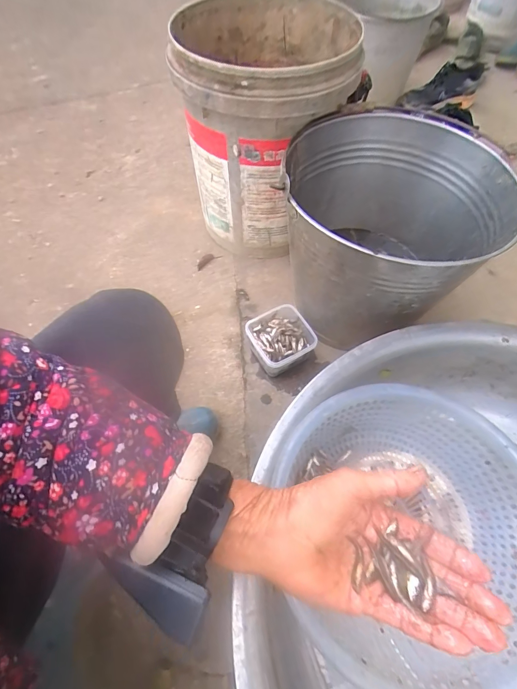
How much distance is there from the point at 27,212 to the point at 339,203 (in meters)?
0.83

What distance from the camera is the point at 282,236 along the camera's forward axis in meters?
0.74

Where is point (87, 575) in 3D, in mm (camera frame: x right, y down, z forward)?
(-252, 340, 530)

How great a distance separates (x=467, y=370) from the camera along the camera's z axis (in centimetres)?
57.2

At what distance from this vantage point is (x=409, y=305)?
1.719 ft

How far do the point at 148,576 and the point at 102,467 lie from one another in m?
0.08

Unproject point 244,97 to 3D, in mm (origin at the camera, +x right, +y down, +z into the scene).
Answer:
(-20, -349, 508)

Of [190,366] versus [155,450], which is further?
[190,366]

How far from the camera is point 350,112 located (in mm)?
589

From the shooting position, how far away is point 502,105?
117.5cm

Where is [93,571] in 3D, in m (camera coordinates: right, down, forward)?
(-0.245, 0.337, 0.534)

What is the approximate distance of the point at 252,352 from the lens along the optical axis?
678 millimetres

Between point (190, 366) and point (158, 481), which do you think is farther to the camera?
point (190, 366)

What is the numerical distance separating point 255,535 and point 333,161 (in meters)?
0.60

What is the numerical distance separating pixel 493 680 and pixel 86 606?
535mm

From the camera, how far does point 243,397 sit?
2.105 ft

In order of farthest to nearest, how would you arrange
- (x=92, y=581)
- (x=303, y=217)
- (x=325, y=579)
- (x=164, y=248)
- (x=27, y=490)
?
(x=164, y=248)
(x=92, y=581)
(x=303, y=217)
(x=325, y=579)
(x=27, y=490)

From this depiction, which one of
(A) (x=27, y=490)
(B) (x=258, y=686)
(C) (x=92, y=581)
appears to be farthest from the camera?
(C) (x=92, y=581)

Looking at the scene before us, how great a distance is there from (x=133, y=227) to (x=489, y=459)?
87.5 cm

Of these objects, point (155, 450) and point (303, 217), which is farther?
point (303, 217)

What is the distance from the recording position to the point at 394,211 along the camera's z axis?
68.7 cm

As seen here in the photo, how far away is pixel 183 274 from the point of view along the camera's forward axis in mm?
804

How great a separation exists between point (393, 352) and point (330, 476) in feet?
1.02
